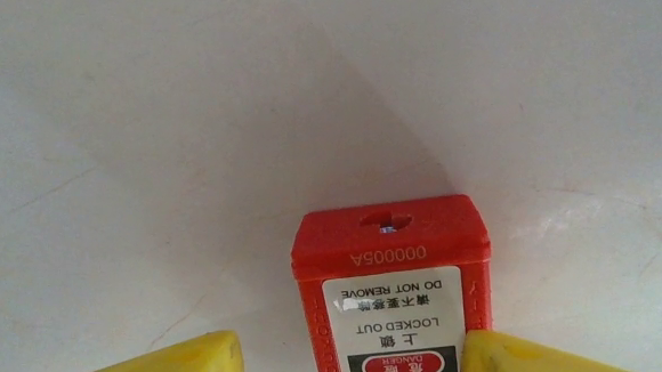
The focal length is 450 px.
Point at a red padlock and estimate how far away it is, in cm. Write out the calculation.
Pixel: (392, 275)
Endpoints: (306, 313), (489, 304)
Span in the image = √((489 - 306)² + (313 - 304)²) = 183 px
Actual span ≈ 3.6 cm
Distance = focal length · actual span / span in the image = 450 · 3.6 / 183 = 8.9 cm
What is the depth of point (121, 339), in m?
0.122
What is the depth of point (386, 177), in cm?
10.1
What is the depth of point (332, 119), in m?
0.096
